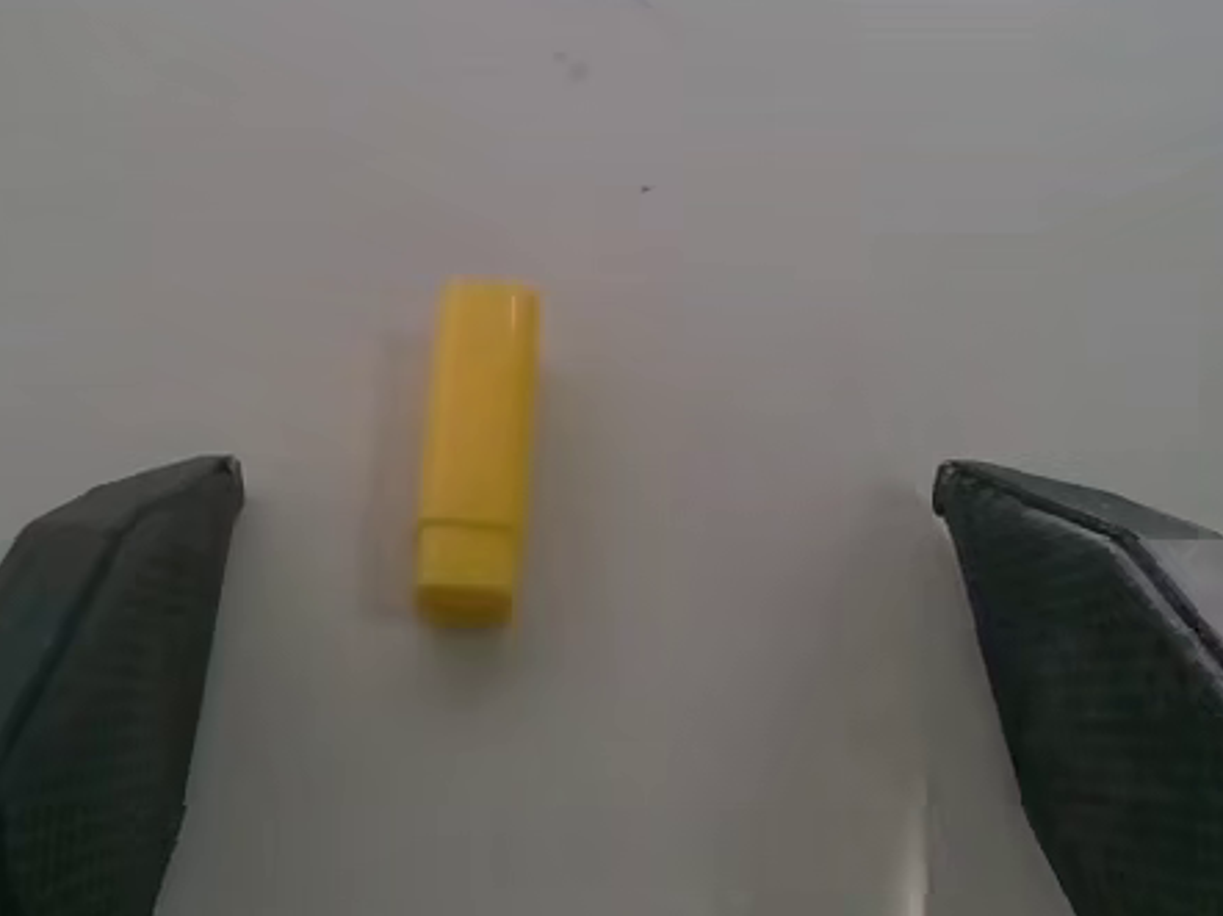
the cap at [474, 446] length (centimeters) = 3
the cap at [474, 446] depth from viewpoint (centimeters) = 10
